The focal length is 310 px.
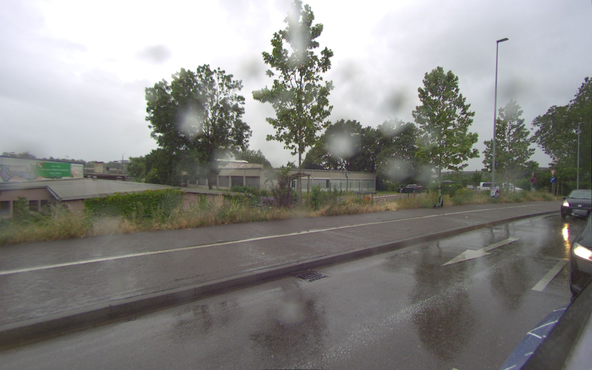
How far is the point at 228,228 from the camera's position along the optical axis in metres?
8.18

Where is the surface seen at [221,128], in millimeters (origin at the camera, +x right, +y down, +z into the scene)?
(-8181, -5938, 35677)

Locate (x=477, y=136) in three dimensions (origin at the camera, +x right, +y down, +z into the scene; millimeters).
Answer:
(11914, -2761, 19648)

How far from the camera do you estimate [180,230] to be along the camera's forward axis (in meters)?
7.77

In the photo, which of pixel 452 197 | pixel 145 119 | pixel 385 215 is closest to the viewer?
pixel 385 215

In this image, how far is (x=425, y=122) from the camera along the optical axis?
21052mm

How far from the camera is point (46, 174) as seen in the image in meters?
44.8

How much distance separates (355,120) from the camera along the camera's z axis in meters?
73.5

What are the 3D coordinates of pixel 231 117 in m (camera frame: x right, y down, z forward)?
(-7.45, -7.59, 37.67)

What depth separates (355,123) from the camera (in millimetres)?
73533

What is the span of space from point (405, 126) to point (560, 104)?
24006 millimetres

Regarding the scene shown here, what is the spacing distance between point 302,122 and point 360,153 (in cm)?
6175

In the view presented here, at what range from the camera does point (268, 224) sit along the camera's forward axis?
911cm

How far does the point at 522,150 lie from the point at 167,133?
114ft

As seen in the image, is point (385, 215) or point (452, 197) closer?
point (385, 215)

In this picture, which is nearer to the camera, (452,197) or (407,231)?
(407,231)

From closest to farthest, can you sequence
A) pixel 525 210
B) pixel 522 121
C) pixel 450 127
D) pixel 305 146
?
pixel 305 146 < pixel 525 210 < pixel 450 127 < pixel 522 121

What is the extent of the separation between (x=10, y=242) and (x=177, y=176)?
53.7 metres

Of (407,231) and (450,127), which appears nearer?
(407,231)

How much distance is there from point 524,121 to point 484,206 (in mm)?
13720

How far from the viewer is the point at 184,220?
8461 millimetres

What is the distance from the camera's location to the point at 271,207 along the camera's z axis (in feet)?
39.3

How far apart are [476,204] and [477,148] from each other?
348cm
